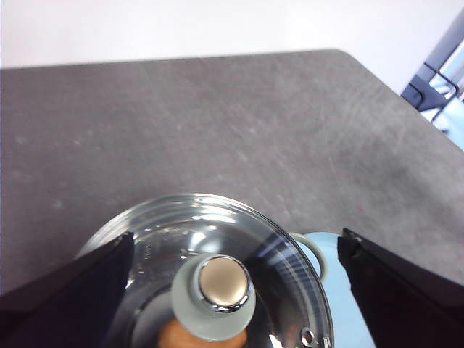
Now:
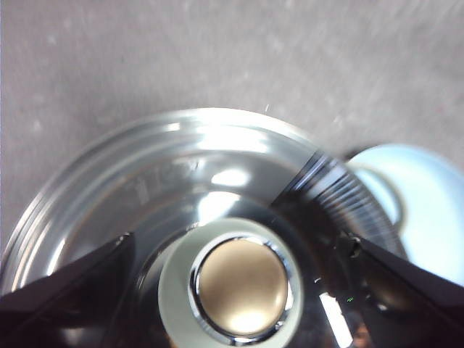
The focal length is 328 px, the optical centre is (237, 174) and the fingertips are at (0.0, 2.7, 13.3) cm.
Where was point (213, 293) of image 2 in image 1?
[207, 282]
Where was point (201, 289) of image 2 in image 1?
[201, 280]
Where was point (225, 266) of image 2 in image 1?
[215, 270]
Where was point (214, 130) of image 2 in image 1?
[203, 206]
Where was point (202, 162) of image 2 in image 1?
[193, 228]
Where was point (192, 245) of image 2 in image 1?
[194, 264]
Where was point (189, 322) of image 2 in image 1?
[192, 306]
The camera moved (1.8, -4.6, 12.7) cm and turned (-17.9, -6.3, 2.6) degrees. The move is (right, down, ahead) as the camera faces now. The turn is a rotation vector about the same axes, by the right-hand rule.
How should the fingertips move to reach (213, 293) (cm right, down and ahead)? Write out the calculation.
In image 1: (207, 282)
Lens distortion: small
With the camera's turn undone = (207, 282) rotated by (17.9, 6.3, -2.6) degrees = (246, 176)
Shift in y = 176 - 293 = -117 px
Pixels from centre = 176 - 174 = 2 px
Depth = (focal length · move down - pixels from centre · move ahead) / shift = (328 · (-4.6) - 2 · 12.7) / (-117) = (-1508.8 - 25.4) / (-117) = -1534.2 / (-117) = 13.1 cm
Right of the camera = (x - centre x) · depth / focal length = (213 - 237) · 13.1 / 328 = -1.0 cm
Down from the camera = (y - centre y) · depth / focal length = (293 - 174) · 13.1 / 328 = 4.8 cm
From the fingertips = (right, down, depth) - fingertips = (-1.0, 4.8, 13.1) - (0.0, 2.7, 13.3) = (-1.0, 2.1, -0.2) cm
Would the fingertips close on that exact spot? no
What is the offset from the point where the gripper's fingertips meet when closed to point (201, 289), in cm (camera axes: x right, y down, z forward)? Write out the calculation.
In image 1: (201, 280)
Lens distortion: small
With the camera's turn undone = (201, 280) rotated by (17.9, 6.3, -2.6) degrees = (241, 174)
Shift in y = 174 - 289 = -115 px
Pixels from centre = 174 - 174 = 0 px
Depth = (focal length · move down - pixels from centre · move ahead) / shift = (328 · (-4.6) - 0 · 12.7) / (-115) = (-1508.8 - 0) / (-115) = -1508.8 / (-115) = 13.1 cm
Right of the camera = (x - centre x) · depth / focal length = (201 - 237) · 13.1 / 328 = -1.4 cm
Down from the camera = (y - centre y) · depth / focal length = (289 - 174) · 13.1 / 328 = 4.6 cm
From the fingertips = (right, down, depth) - fingertips = (-1.4, 4.6, 13.1) - (0.0, 2.7, 13.3) = (-1.4, 1.9, -0.2) cm
Would the fingertips close on that exact spot? maybe
